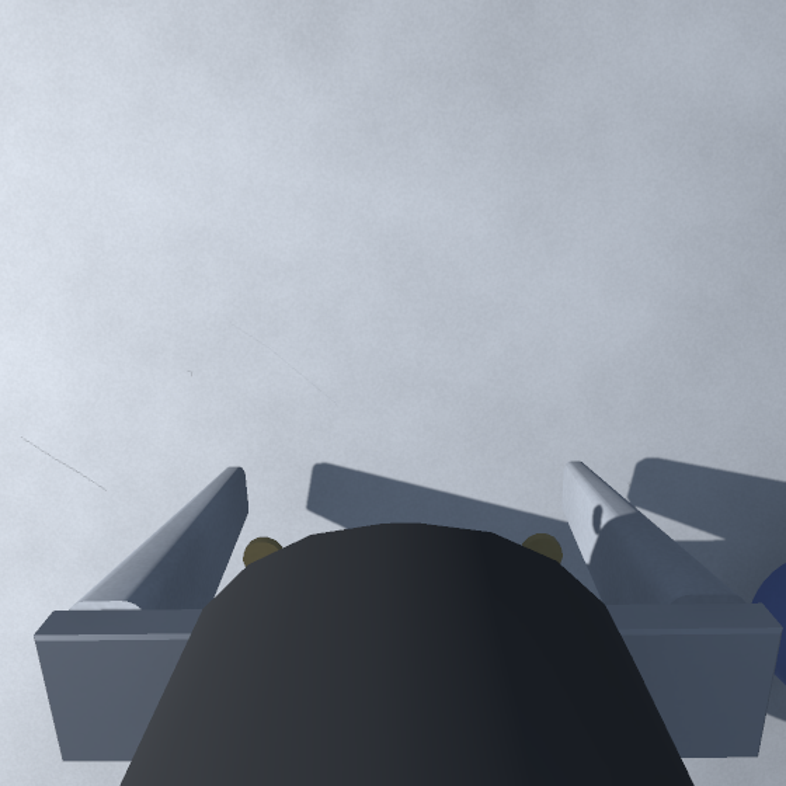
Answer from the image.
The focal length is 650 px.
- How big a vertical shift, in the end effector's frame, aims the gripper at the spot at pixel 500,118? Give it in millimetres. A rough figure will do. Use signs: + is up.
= 79
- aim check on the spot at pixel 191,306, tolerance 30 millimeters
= No
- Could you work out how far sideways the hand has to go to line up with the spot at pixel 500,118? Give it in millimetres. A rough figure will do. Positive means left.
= -22
